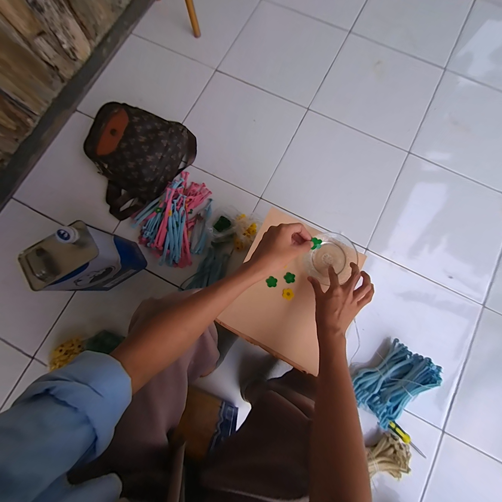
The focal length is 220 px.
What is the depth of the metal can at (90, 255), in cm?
61.4
